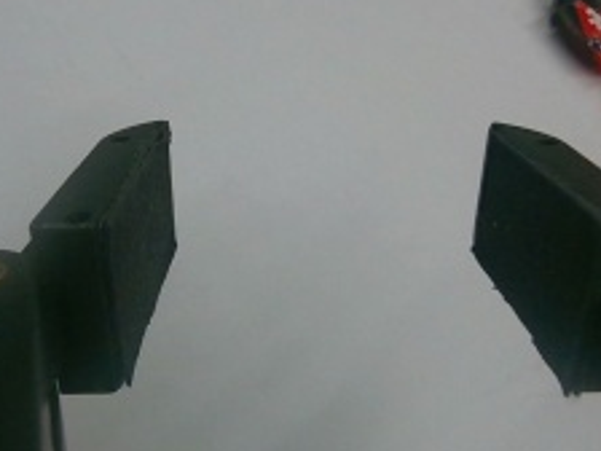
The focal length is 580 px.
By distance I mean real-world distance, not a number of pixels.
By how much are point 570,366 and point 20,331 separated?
0.244ft

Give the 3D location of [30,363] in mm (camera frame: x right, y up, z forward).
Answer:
(-27, -14, 59)

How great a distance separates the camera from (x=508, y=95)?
10.65 inches

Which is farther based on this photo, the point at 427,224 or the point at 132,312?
the point at 427,224

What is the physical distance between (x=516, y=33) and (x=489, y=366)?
0.192 meters

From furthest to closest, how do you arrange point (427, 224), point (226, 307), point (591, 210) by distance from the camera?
point (427, 224) → point (226, 307) → point (591, 210)

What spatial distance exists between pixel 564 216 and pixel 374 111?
16.7 cm

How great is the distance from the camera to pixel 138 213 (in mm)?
89

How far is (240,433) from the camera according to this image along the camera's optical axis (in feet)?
0.534

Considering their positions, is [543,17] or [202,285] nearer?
[202,285]

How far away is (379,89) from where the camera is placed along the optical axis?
255 millimetres

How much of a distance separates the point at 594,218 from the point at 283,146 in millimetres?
156

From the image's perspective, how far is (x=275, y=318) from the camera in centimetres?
18.4

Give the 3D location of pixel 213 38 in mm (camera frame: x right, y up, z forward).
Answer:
(-39, 82, 251)

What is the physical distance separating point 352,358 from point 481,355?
0.044 m

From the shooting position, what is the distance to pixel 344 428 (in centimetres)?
17.0

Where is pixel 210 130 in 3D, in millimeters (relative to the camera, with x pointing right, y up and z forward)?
(-35, 37, 221)

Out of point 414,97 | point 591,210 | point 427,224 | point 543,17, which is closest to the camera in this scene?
point 591,210

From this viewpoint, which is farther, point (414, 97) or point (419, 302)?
point (414, 97)

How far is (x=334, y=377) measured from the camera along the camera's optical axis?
0.177 metres

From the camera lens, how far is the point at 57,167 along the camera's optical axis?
19.8 cm

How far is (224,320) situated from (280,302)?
0.75 inches

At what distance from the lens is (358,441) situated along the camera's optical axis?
0.553 feet
